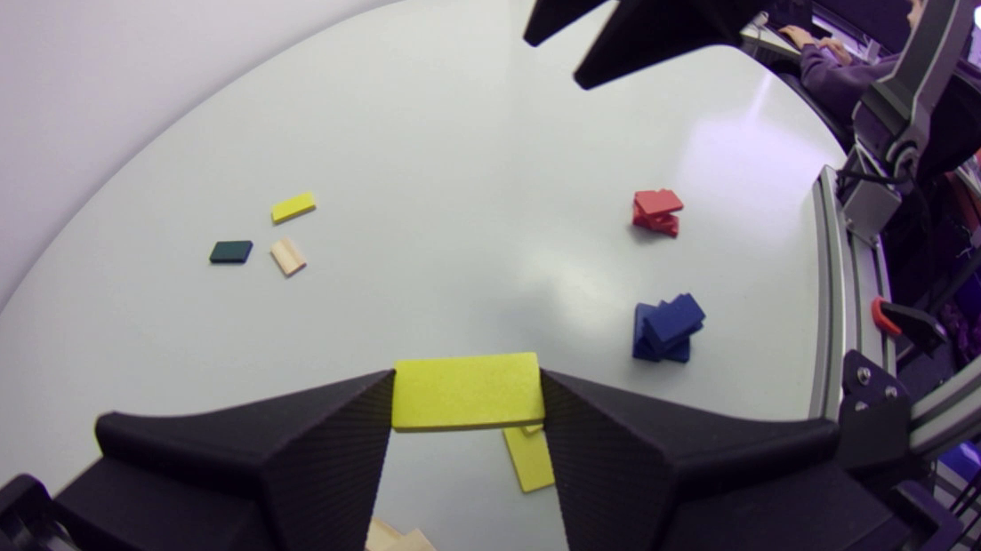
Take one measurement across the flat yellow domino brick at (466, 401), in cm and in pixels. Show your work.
True size ≈ 2.5 cm
Edge pixels: (464, 357), (468, 429)
Size in the image = √((468 − 464)² + (429 − 357)²) = 72 px
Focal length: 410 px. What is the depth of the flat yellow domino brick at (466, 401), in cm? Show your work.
Distance from the camera = focal length × true size / size in the image = 410 × 2.5 / 72 = 14.2 cm
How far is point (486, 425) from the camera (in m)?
0.13
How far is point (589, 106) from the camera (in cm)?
44.0
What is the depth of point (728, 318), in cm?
26.5
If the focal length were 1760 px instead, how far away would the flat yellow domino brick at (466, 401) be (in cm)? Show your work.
Distance from the camera = focal length × true size / size in the image = 1760 × 2.5 / 72 = 61.1 cm
